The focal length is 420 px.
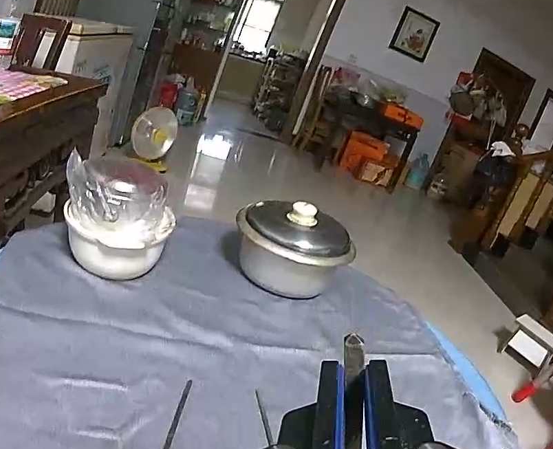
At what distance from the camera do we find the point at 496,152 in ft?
9.509

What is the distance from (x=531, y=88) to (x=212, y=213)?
4678 millimetres

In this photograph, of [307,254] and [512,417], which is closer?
[307,254]

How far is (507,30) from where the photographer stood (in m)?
4.354

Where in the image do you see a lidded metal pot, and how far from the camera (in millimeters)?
(294, 249), 679 millimeters

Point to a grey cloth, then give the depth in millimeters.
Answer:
(85,355), 457 millimeters

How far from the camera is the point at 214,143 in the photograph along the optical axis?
390.2cm

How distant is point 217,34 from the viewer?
437.9 centimetres

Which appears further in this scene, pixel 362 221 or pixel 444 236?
pixel 444 236

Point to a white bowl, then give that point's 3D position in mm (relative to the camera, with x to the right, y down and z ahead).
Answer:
[117, 242], at (-223, 21, 563)

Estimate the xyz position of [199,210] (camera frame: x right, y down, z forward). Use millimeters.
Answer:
(-459, -89, 2474)

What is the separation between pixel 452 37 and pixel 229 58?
2676 mm

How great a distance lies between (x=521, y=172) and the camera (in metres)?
2.910

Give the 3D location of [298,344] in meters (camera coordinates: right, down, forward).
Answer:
(0.030, 0.177, 0.610)

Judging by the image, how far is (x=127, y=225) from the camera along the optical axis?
0.572 meters

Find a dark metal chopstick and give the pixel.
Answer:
(351, 411)

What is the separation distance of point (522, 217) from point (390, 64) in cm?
244.7

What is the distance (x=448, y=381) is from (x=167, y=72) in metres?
4.298

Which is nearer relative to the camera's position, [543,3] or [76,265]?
[76,265]

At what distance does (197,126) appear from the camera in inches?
169.79

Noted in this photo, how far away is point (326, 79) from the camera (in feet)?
14.829
